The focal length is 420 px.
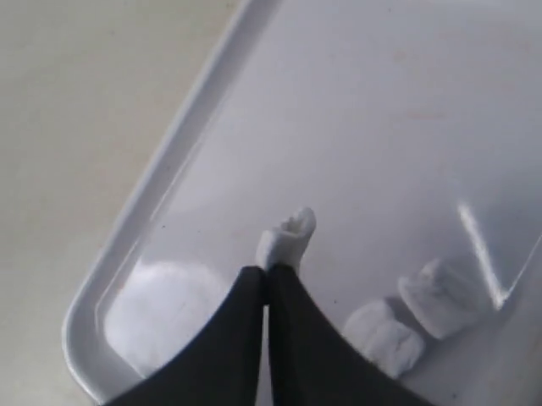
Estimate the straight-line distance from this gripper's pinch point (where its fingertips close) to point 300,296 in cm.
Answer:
2.5

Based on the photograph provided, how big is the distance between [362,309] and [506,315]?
5.2cm

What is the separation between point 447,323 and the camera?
16.1 cm

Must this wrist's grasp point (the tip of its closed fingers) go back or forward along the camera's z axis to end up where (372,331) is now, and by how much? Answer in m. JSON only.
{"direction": "forward", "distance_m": 0.050}

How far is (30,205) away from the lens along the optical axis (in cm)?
27.1

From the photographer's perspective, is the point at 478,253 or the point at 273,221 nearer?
the point at 478,253

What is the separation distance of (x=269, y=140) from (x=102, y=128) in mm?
118

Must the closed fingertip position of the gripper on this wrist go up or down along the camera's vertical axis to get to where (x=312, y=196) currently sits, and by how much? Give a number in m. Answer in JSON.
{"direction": "up", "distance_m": 0.027}

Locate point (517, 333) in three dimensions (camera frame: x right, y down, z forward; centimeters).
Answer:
(8.8, 5.3, 15.0)

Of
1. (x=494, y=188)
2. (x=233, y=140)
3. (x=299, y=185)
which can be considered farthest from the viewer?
(x=233, y=140)

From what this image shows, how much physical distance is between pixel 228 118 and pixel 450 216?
0.394 ft

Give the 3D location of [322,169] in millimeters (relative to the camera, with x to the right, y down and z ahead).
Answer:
(25, -7, 196)

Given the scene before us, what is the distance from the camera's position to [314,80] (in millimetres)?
209

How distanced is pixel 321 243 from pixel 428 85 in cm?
8.4

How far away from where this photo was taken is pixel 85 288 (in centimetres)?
22.4

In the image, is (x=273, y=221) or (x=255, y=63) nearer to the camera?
(x=273, y=221)

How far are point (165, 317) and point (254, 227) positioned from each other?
0.065 m

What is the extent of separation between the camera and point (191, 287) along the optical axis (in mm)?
208

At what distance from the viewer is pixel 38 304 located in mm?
248

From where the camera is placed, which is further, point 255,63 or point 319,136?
point 255,63

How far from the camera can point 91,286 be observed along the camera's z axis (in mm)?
224

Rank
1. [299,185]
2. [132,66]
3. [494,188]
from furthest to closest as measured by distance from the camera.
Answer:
[132,66]
[299,185]
[494,188]

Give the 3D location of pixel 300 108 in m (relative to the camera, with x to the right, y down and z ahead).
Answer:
(0.015, -0.038, 0.208)

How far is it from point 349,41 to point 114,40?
0.527 ft

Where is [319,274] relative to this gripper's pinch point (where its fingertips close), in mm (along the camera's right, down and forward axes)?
(23, 8, 64)

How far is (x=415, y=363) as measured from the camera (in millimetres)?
162

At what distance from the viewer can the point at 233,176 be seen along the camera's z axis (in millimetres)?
214
